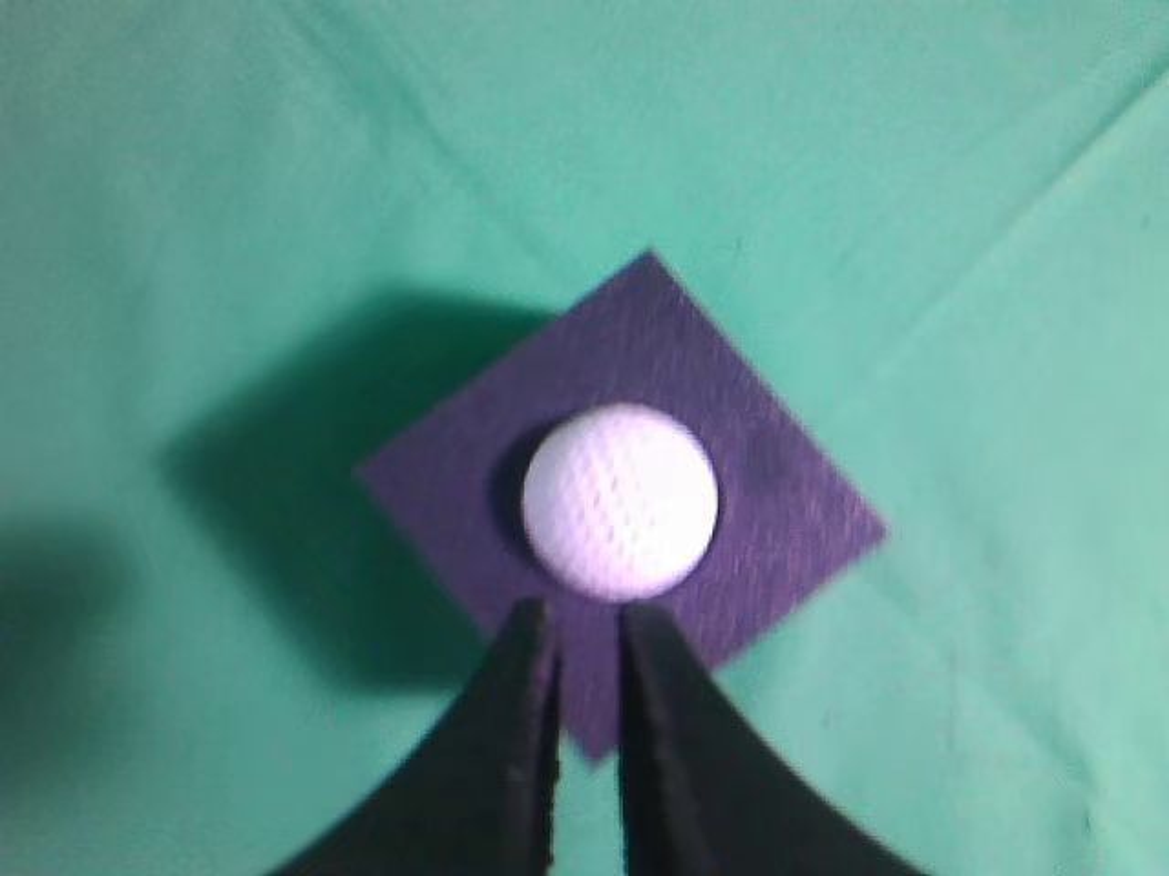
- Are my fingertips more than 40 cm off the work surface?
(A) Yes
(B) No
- B
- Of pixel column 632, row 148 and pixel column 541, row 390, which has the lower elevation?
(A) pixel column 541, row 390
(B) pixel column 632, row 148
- B
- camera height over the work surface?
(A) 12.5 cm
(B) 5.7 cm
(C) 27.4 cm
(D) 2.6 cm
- C
